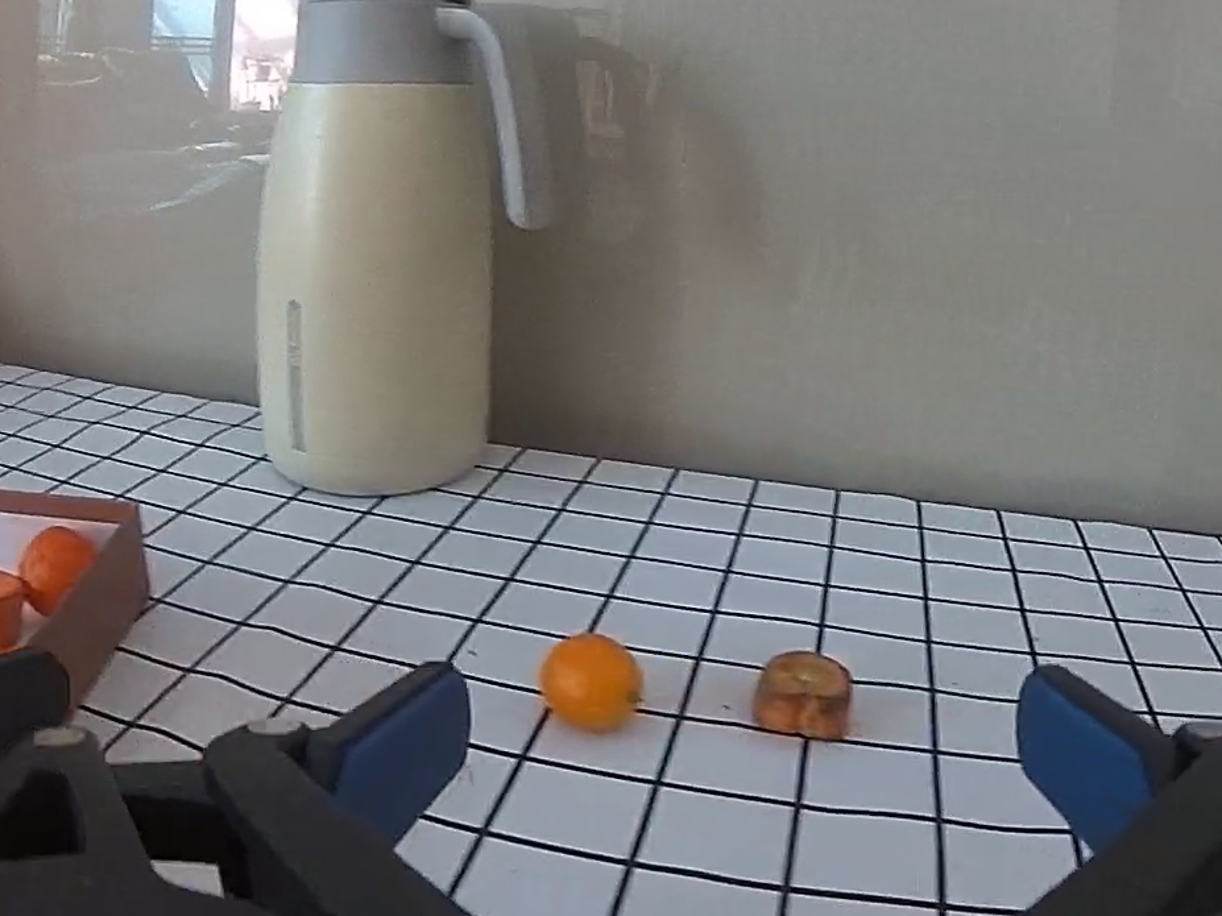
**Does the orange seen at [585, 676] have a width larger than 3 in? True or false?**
false

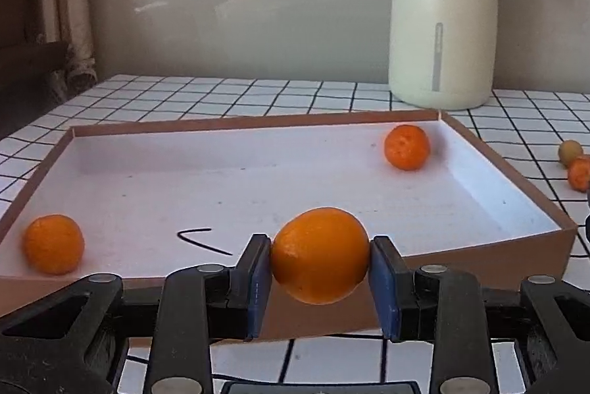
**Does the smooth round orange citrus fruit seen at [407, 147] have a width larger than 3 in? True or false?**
false

